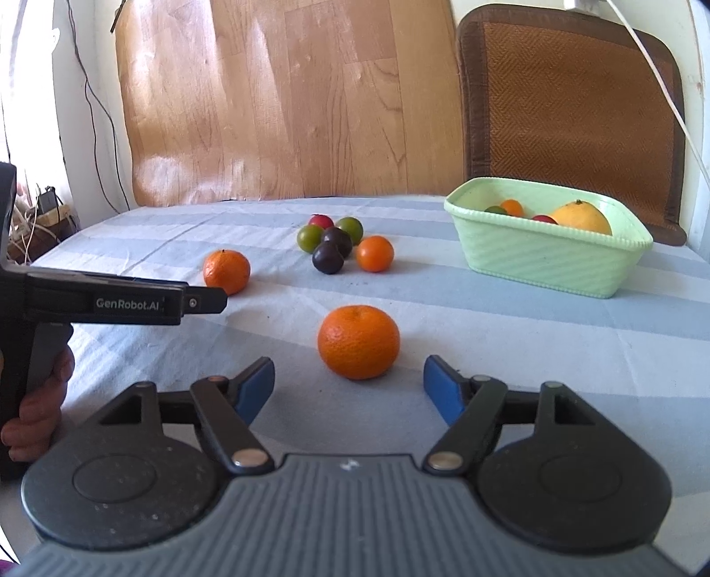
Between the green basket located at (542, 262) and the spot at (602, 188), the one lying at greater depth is the spot at (602, 188).
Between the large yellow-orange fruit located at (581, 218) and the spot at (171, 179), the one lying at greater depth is the spot at (171, 179).
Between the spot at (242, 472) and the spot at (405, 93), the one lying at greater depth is the spot at (405, 93).
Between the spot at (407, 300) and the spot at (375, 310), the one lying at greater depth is the spot at (407, 300).
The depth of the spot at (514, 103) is 36.4 cm.
